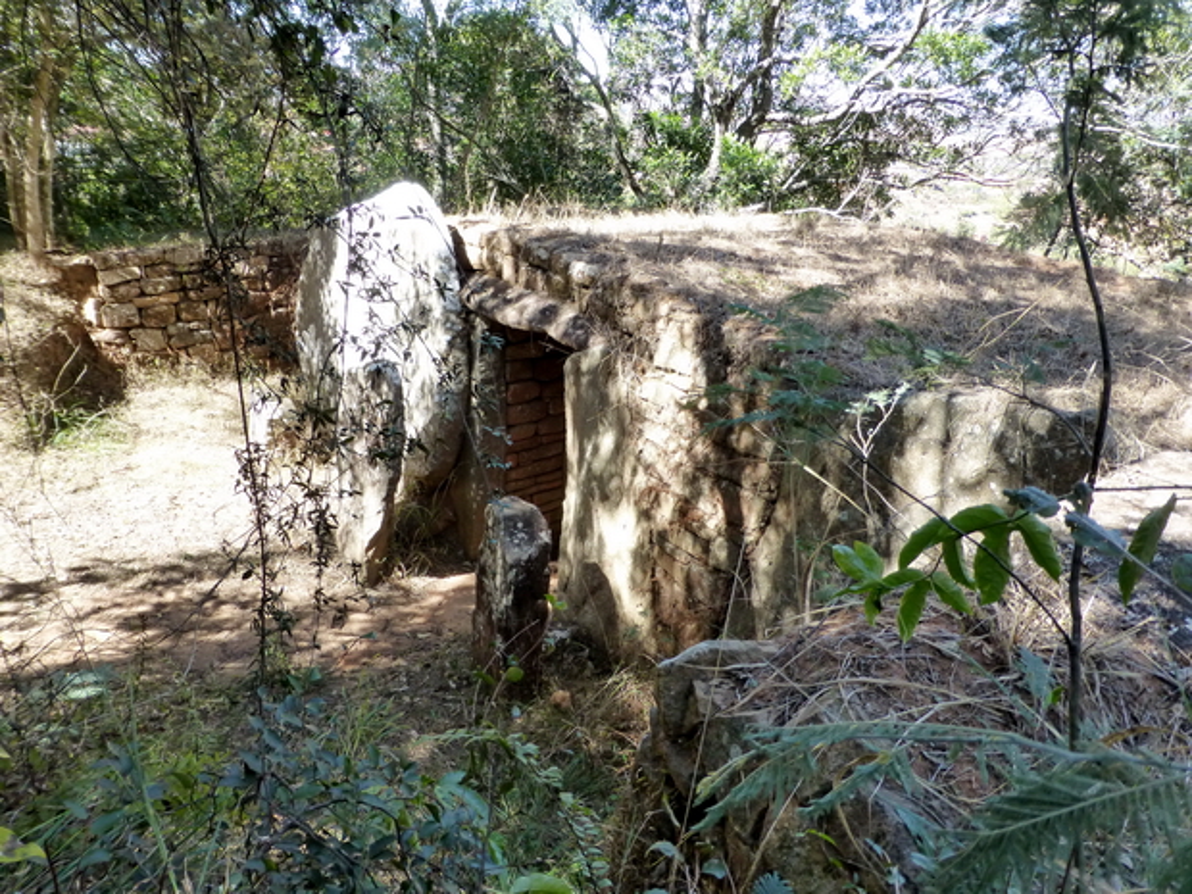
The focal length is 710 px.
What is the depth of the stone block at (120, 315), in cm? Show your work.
Endpoints: (100, 315), (139, 315)
Actual span ≈ 35.4 cm
Apparent span = 139 - 100 = 39 px
Distance from the camera = focal length * actual span / apparent span = 710 * 35.4 / 39 = 644.5 cm
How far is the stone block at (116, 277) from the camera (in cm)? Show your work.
Endpoints: (97, 279), (141, 272)
Actual span ≈ 39.9 cm
Apparent span = sqrt((141 - 97)^2 + (279 - 272)^2) = 45 px
Distance from the camera = focal length * actual span / apparent span = 710 * 39.9 / 45 = 629.5 cm
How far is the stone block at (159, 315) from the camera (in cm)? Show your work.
Endpoints: (140, 315), (177, 315)
Actual span ≈ 34.0 cm
Apparent span = 177 - 140 = 37 px
Distance from the camera = focal length * actual span / apparent span = 710 * 34.0 / 37 = 652.4 cm
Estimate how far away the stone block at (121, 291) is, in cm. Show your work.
Endpoints: (103, 297), (140, 288)
Actual span ≈ 35.1 cm
Apparent span = sqrt((140 - 103)^2 + (297 - 288)^2) = 38 px
Distance from the camera = focal length * actual span / apparent span = 710 * 35.1 / 38 = 655.8 cm
